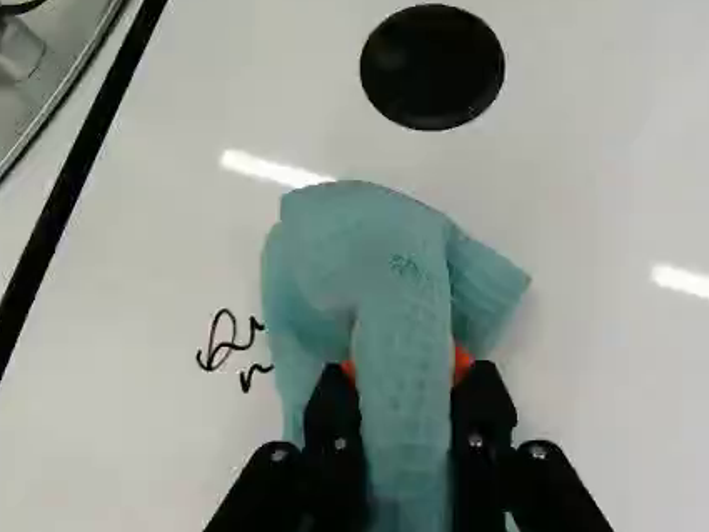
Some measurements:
Of the surface at (226,100) and the surface at (521,339), the lower depth value goes to the surface at (521,339).
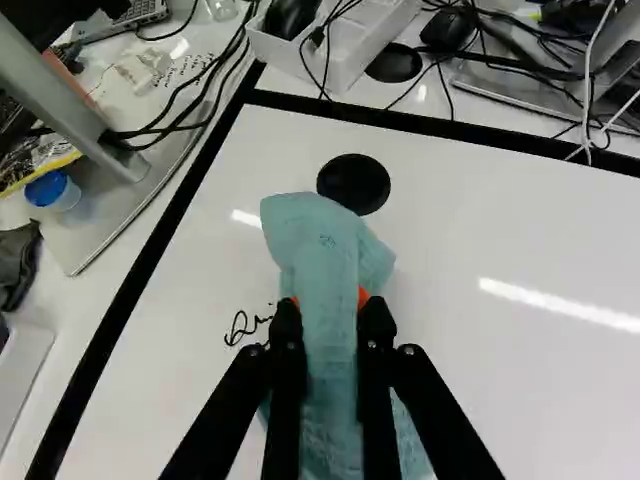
Of the surface at (478,182) and the surface at (525,403), the lower depth value goes to the surface at (525,403).
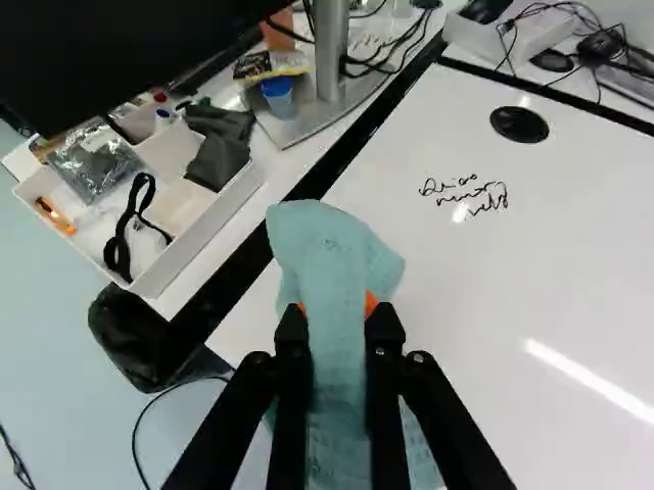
Of the surface at (325,14) and the surface at (441,84), the lower depth value goes to the surface at (325,14).
